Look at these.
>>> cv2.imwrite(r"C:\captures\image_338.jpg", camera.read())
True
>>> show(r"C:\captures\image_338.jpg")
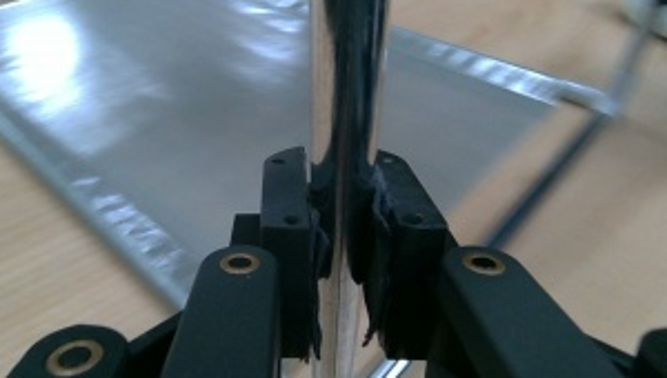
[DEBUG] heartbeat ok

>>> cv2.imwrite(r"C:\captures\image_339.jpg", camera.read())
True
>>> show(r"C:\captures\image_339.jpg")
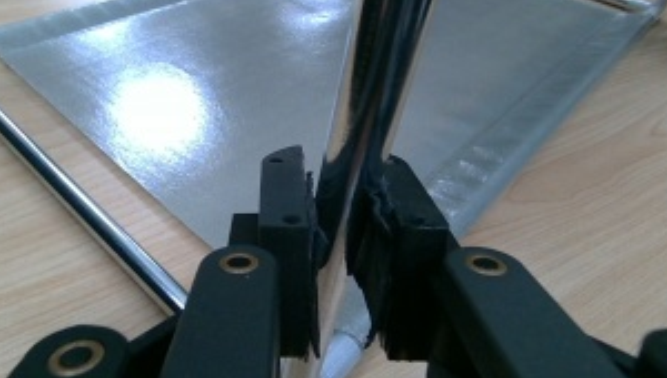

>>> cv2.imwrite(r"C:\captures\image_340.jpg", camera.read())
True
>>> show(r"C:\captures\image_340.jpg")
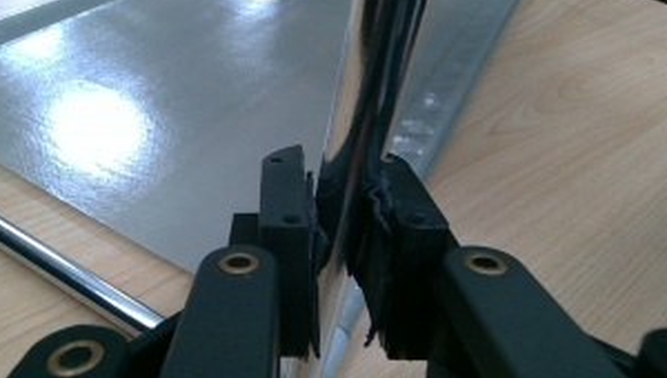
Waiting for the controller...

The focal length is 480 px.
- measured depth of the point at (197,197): 201 mm
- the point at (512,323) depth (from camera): 64 mm
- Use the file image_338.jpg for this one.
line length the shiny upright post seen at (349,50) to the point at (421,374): 132 mm
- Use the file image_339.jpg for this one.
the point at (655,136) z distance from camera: 297 mm
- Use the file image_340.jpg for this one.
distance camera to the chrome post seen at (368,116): 84 mm
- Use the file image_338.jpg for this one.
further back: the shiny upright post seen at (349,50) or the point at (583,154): The point at (583,154)
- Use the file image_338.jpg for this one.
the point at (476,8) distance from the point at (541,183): 232 mm
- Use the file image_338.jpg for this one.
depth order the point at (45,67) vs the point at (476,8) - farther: The point at (476,8)
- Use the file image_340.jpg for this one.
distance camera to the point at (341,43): 330 mm
